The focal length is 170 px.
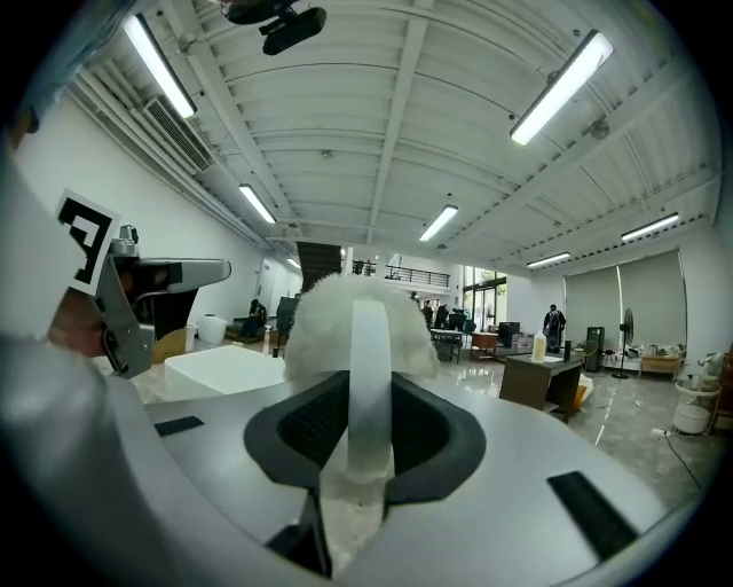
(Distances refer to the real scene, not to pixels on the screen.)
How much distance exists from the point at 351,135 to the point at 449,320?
4722 millimetres

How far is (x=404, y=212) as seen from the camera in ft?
9.945

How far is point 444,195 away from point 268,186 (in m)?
2.784

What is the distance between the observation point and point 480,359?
396.3 cm

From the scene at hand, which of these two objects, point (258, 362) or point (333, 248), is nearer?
point (258, 362)

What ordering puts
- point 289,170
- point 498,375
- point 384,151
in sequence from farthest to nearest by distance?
point 498,375
point 289,170
point 384,151

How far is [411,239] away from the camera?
406.7 cm

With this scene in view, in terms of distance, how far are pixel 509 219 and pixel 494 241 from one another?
95.8 cm

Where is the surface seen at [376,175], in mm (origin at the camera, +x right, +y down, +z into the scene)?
(109, -1564, 2194)

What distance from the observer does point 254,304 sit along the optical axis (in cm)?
380.4

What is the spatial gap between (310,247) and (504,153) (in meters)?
4.606

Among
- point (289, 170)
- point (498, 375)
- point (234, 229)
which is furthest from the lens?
point (234, 229)

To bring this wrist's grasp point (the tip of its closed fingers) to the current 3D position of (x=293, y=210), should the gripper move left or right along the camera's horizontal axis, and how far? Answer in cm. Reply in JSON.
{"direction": "left", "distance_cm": 156.3}

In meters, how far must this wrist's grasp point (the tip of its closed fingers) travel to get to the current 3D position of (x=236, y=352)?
1.651

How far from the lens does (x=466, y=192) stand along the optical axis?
216.4 cm

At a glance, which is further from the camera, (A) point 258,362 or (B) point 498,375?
(B) point 498,375

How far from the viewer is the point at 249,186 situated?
6.691ft

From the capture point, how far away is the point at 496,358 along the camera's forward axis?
12.584 ft

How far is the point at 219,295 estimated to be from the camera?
3.439 m

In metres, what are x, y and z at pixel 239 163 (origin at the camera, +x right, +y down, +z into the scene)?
(-1.906, -1.843, 1.897)

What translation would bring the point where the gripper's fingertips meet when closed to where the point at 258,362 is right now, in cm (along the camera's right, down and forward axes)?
(-84.0, 52.7, 103.9)

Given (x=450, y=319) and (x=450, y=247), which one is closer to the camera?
(x=450, y=247)

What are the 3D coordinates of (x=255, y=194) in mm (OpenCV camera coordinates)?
(-1774, -1471, 2270)

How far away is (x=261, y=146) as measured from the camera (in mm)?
1648

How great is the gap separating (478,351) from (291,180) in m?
5.706

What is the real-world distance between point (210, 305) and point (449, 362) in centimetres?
575.6

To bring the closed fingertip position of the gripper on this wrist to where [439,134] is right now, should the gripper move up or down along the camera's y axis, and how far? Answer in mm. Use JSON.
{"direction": "up", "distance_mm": 1648}
